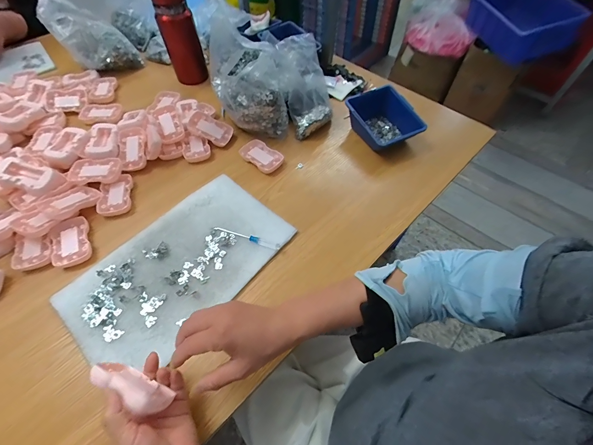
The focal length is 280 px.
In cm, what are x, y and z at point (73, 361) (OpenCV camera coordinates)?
(-30.6, 19.1, 38.2)

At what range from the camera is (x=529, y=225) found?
122.0 centimetres

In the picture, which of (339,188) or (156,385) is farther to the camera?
(339,188)

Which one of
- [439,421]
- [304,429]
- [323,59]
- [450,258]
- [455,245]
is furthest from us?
[455,245]

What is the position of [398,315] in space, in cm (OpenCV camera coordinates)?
(11.6, 10.7, 31.9)

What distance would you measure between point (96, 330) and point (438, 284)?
1.475ft

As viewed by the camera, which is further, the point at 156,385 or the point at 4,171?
the point at 4,171

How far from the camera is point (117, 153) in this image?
54.7 centimetres

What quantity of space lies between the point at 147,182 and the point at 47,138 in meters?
0.261

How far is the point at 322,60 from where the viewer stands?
0.752 meters

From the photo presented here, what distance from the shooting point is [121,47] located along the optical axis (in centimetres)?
71.0

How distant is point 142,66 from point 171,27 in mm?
210

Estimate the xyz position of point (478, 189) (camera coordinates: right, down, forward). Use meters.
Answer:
(0.860, -0.155, 1.315)

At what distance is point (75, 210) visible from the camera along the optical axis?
48.0 cm

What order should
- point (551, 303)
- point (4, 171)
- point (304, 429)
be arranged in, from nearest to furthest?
point (551, 303) < point (304, 429) < point (4, 171)

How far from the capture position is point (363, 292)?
0.322 m

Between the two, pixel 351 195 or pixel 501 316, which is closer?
pixel 501 316

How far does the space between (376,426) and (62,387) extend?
0.406 m

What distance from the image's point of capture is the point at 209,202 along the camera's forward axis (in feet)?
1.676

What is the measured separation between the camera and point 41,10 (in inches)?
24.68

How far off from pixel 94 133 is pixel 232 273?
40.9 cm

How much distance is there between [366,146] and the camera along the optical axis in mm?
590

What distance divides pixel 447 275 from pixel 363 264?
0.164m
